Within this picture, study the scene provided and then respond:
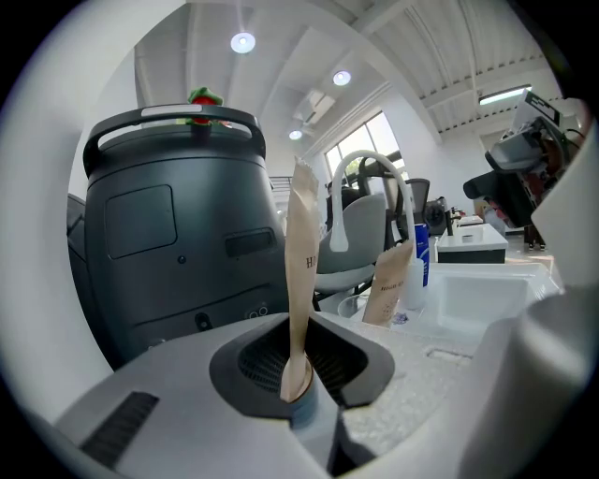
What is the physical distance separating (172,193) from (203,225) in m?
0.095

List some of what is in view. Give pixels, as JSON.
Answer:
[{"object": "paper-wrapped toothbrush", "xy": [301, 254]}]

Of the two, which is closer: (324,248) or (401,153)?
(324,248)

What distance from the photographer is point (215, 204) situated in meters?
0.270

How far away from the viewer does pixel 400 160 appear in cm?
374.6

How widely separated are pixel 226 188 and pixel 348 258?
489 millimetres

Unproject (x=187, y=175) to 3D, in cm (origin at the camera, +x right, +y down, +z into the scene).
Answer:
(-23.2, -13.9, 23.7)

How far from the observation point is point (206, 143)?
26.1cm

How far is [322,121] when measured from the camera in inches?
181.20

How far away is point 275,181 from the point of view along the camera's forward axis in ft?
19.373

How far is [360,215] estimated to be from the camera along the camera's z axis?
0.500 m

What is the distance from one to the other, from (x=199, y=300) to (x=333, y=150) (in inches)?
277.60

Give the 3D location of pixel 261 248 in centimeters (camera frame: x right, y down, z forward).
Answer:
(-8.6, 1.7, 32.6)

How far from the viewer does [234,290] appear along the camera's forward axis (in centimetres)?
27.5

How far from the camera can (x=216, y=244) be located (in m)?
0.264

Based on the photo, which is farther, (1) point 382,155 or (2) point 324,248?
(2) point 324,248

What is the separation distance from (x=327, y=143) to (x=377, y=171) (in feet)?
19.619
